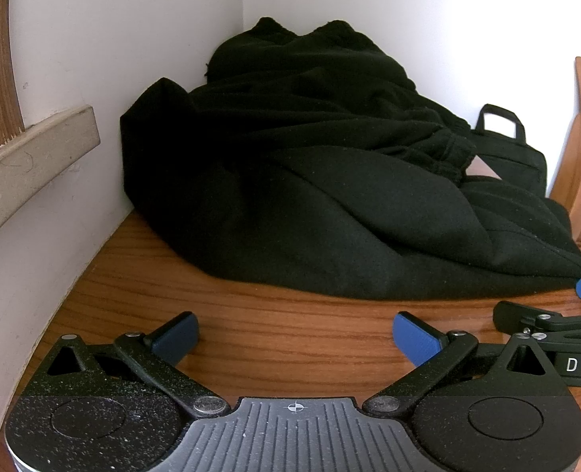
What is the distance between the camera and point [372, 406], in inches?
2.3 in

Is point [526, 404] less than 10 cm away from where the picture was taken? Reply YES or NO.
YES

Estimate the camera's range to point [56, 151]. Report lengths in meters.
0.112 m

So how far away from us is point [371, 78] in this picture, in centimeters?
39.9 cm

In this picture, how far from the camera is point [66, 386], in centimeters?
5.3 cm

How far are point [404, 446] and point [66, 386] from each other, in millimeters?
80 mm

